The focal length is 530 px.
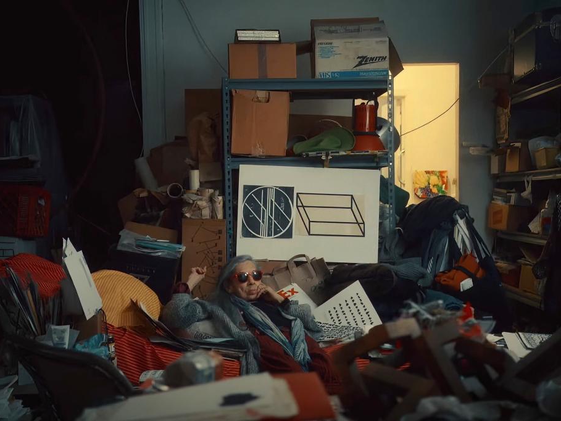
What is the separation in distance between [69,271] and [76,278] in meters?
0.06

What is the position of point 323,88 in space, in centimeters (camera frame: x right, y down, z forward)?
(27, -77, 332)

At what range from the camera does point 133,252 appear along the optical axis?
3.05m

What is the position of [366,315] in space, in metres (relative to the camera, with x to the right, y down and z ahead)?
(0.46, 0.56, 2.82)

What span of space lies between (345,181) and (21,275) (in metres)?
2.03

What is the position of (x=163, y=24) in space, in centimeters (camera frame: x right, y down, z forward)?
(-94, -150, 426)

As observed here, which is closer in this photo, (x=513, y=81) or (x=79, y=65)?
(x=513, y=81)

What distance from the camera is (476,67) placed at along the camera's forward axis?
14.2ft

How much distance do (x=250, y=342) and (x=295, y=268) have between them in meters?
0.99

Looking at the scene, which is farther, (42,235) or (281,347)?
(42,235)

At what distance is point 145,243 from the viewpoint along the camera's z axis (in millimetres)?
3075

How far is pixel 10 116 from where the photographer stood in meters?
3.90

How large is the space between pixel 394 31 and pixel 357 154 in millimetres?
1582

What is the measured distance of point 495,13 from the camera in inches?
170

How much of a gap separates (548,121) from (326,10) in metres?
1.98

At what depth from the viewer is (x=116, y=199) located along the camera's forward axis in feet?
15.3

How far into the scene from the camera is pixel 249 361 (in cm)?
217

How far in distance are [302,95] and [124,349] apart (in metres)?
2.37

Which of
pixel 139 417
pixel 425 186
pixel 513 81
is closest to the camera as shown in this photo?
pixel 139 417

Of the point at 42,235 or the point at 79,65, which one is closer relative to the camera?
the point at 42,235

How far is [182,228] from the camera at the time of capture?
3.27 meters

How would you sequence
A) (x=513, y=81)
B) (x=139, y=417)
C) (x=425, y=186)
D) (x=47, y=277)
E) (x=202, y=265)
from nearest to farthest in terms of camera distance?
(x=139, y=417) < (x=47, y=277) < (x=202, y=265) < (x=513, y=81) < (x=425, y=186)

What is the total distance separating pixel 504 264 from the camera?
4082 mm
